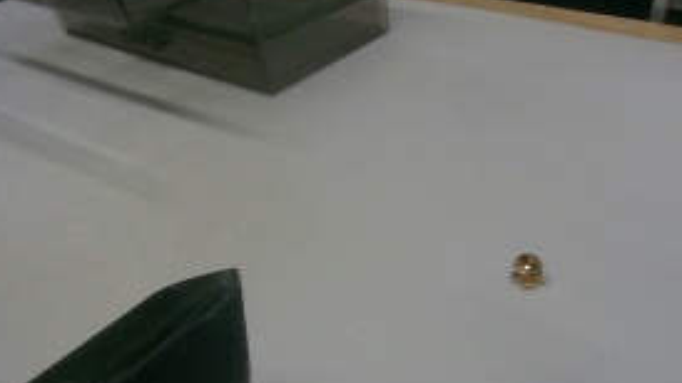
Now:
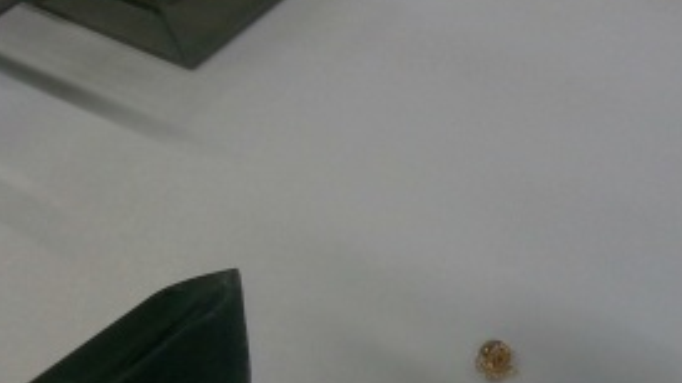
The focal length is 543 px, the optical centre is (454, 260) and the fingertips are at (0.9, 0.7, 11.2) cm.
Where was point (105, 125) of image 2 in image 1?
[199, 129]
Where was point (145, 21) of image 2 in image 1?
[239, 60]
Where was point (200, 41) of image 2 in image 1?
[282, 73]
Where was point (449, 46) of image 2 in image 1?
[483, 87]
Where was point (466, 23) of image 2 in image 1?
[497, 75]
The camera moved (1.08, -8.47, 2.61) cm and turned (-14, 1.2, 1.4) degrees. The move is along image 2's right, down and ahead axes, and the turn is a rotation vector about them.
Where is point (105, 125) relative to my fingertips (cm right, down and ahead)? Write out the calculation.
In image 1: (199, 129)
Lens distortion: small
With the camera's turn undone = (199, 129) rotated by (14, -1.2, -1.4) degrees = (154, -18)
Parallax in y = -18 − 125 = -143 px
Pixels from centre = -18 − 260 = -278 px
Depth = (focal length × move down − pixels from centre × move ahead) / parallax = (543 × (-8.47) − (-278) × 2.61) / (-143) = (-4599.21 − (-725.58)) / (-143) = -3873.63 / (-143) = 27.1 cm
Right of the camera ≈ -17.6 cm
Down from the camera ≈ -6.8 cm
Offset = (right, down, depth) − fingertips = (-17.6, -6.8, 27.1) − (0.9, 0.7, 11.2) = (-18.5, -7.5, 15.9) cm
If I closed now, would that point be between the fingertips? no
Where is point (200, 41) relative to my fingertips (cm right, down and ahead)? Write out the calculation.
In image 1: (282, 73)
Lens distortion: small
With the camera's turn undone = (282, 73) rotated by (14, -1.2, -1.4) degrees = (240, -90)
Parallax in y = -90 − 41 = -131 px
Pixels from centre = -90 − 260 = -350 px
Depth = (focal length × move down − pixels from centre × move ahead) / parallax = (543 × (-8.47) − (-350) × 2.61) / (-131) = (-4599.21 − (-913.5)) / (-131) = -3685.71 / (-131) = 28.1 cm
Right of the camera ≈ -13.3 cm
Down from the camera ≈ -11.5 cm
Offset = (right, down, depth) − fingertips = (-13.3, -11.5, 28.1) − (0.9, 0.7, 11.2) = (-14.2, -12.2, 16.9) cm
If I closed now, would that point be between the fingertips? no
